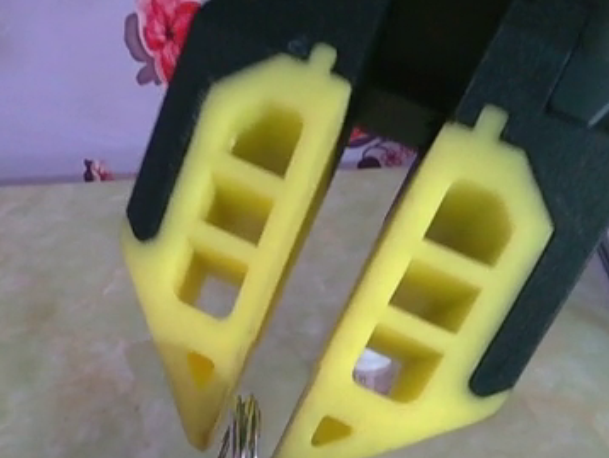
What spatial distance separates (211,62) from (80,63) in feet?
2.135

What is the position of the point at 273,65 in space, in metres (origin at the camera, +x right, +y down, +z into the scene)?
(-0.005, -0.024, 0.099)

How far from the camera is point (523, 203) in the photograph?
0.314ft

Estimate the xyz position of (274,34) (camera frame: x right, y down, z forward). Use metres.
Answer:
(-0.005, -0.028, 0.099)

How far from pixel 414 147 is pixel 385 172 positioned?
49.0cm

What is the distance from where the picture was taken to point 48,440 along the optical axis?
0.354m

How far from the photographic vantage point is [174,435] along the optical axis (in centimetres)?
35.2

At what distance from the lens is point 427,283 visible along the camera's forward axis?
3.97 inches

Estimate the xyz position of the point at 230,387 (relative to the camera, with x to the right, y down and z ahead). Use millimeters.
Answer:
(-12, 25, 103)

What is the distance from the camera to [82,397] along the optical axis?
38.5cm

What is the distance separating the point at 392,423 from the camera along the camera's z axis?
10.0 cm

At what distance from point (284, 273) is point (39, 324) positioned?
402 millimetres

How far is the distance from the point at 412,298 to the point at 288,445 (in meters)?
0.030

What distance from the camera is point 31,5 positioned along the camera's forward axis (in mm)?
670

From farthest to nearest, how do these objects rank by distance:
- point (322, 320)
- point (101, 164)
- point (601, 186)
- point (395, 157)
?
point (101, 164) > point (395, 157) > point (322, 320) > point (601, 186)

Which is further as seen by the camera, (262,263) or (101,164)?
(101,164)

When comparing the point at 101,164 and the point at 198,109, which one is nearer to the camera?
the point at 198,109

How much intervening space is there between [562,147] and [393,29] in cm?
3.9

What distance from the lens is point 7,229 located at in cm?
60.6

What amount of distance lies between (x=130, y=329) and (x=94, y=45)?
36.6cm

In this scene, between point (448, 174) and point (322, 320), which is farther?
point (322, 320)

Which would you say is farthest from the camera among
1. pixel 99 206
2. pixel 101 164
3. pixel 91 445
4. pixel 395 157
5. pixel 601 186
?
pixel 101 164

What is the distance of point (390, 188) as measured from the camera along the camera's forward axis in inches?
23.86
